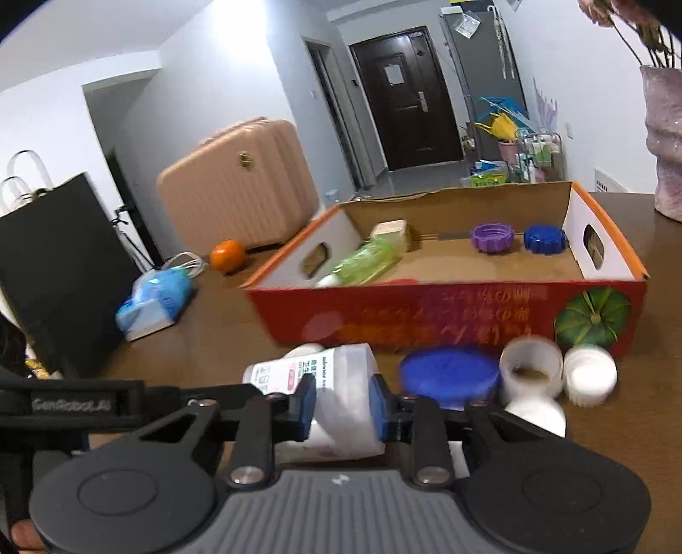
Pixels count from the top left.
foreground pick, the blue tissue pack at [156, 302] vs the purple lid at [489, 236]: purple lid
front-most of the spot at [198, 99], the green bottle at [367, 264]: green bottle at [367, 264]
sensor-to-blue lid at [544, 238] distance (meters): 0.303
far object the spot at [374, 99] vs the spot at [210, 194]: spot at [374, 99]
